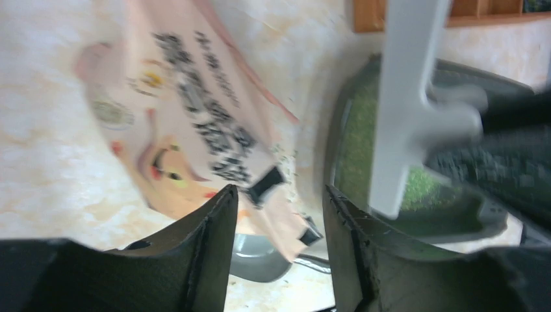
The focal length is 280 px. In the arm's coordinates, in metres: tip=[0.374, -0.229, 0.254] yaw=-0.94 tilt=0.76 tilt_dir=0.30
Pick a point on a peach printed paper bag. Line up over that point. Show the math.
Peach printed paper bag: at (177, 93)
Spot straight below the gripper: (252, 166)
Gap right in the picture ≈ -0.054 m
Gap up in the picture ≈ 0.057 m
Picture right, in the arm's axes = (cos(yaw), sin(yaw)) = (cos(-0.94), sin(-0.94)) = (0.590, -0.808)
Picture up, in the arm's axes = (-sin(yaw), cos(yaw)) = (0.808, 0.590)
Move = gap right × picture right + gap up × picture up = -0.054 × (0.590, -0.808) + 0.057 × (0.808, 0.590) = (0.014, 0.077) m
Goal = tip + move = (0.374, -0.229) + (0.014, 0.077) = (0.388, -0.152) m
Length of the move = √(0.014² + 0.077²) = 0.078 m
Lined up to begin with (within 0.02 m)? 0.078 ≥ 0.02, so no
